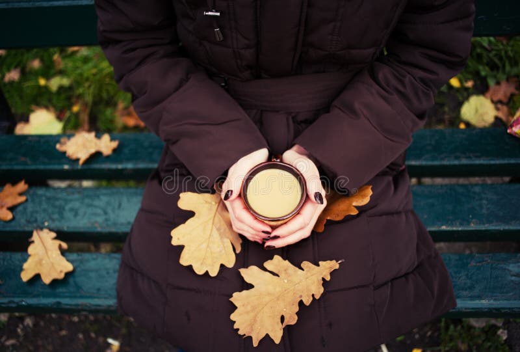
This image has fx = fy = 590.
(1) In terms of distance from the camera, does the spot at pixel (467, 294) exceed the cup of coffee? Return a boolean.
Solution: true
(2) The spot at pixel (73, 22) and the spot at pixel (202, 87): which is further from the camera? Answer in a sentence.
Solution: I think the spot at pixel (73, 22).
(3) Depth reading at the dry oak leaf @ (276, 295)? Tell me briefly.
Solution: Depth: 80.7 cm.
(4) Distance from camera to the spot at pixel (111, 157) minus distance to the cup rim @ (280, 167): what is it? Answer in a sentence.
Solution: It's 34.1 cm deeper.
